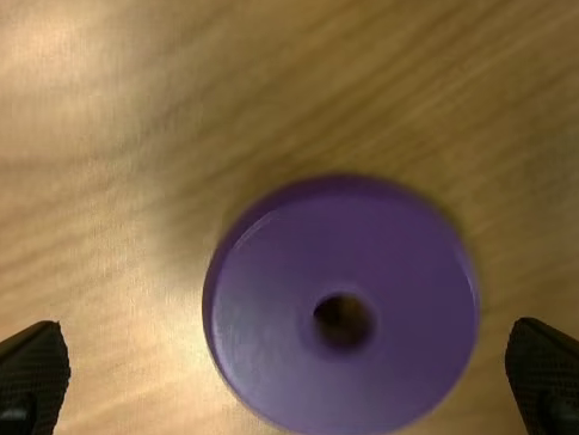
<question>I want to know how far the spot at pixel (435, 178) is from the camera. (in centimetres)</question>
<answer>13.8 centimeters.</answer>
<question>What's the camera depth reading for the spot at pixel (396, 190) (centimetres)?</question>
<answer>13.2 centimeters.</answer>
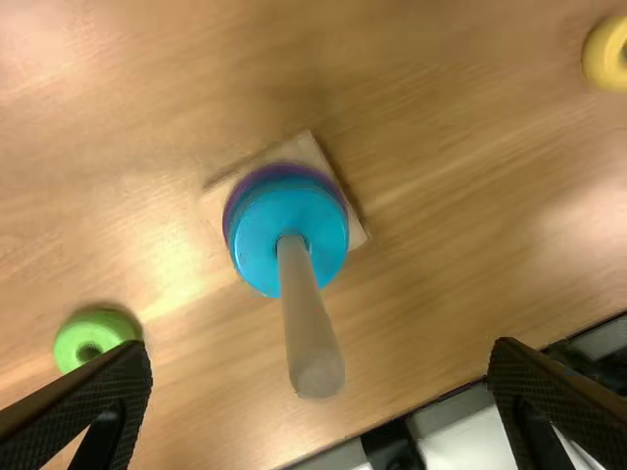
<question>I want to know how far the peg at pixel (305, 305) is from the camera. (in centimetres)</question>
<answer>11.9 centimeters.</answer>
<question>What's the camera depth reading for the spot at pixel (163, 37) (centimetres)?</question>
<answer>23.1 centimeters.</answer>
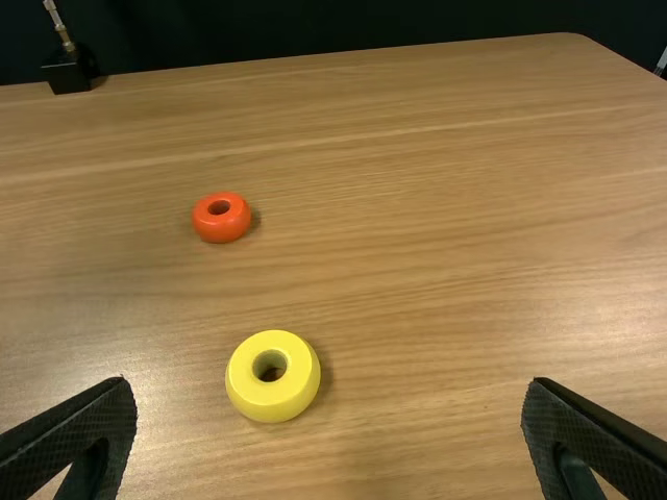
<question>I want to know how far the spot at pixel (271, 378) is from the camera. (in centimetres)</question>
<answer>21.7 centimeters.</answer>
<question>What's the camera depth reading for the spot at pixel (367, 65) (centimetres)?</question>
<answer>53.3 centimeters.</answer>
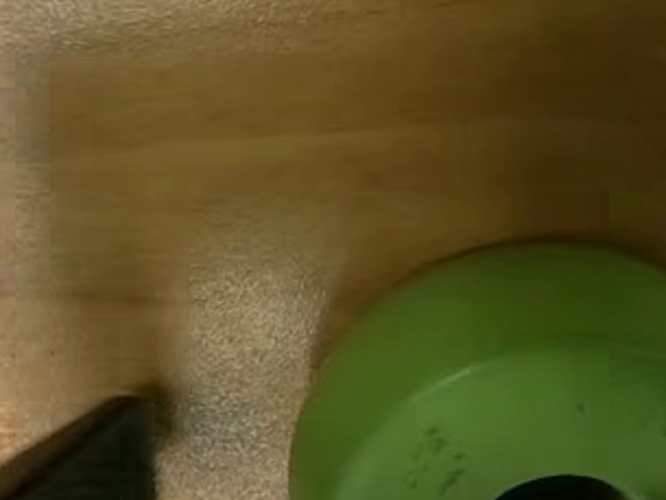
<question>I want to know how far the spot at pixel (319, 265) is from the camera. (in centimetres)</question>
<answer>9.5 centimeters.</answer>
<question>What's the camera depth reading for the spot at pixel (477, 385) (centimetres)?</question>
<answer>7.9 centimeters.</answer>
